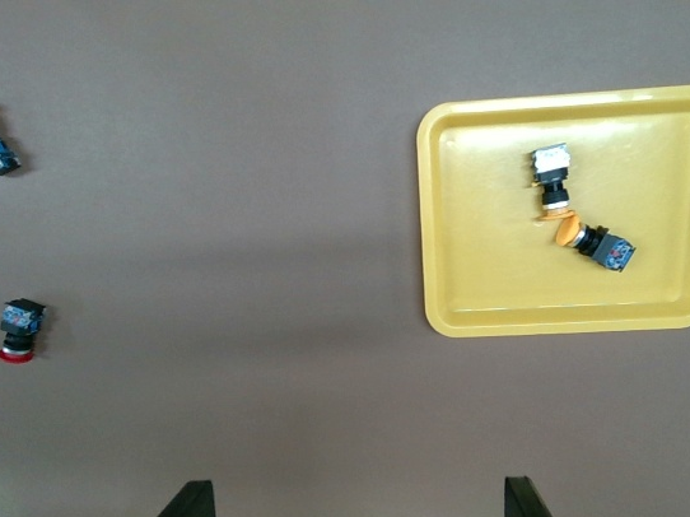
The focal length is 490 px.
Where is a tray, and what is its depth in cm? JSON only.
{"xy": [651, 149], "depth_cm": 54.4}
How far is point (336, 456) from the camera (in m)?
0.68
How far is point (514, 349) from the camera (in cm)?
61.8
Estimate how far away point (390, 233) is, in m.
0.59
